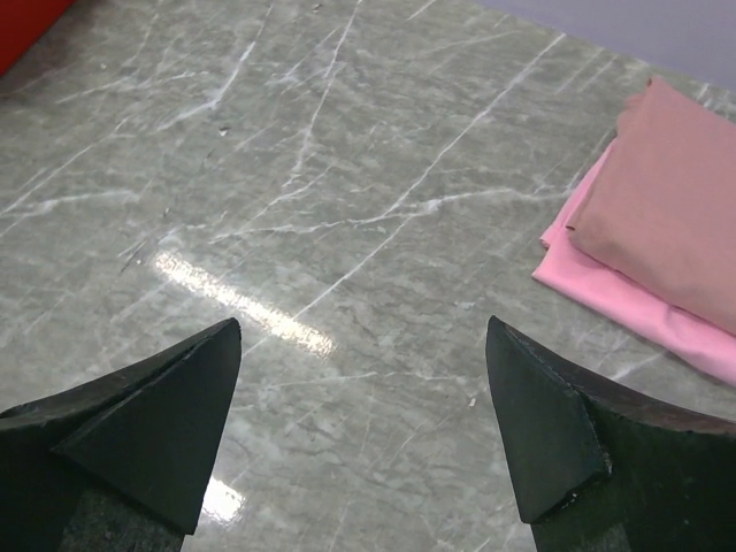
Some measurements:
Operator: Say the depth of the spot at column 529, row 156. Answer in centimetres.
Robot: Its depth is about 45.4 centimetres.
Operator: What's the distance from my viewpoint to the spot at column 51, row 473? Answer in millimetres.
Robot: Somewhere near 64 millimetres.
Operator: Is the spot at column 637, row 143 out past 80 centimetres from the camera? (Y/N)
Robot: N.
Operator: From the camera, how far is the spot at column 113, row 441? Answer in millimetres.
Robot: It's roughly 78 millimetres from the lens.
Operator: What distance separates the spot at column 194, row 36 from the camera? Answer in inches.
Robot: 20.6 inches.
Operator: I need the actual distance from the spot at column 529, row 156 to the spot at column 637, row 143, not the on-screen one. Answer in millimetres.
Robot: About 96 millimetres apart.
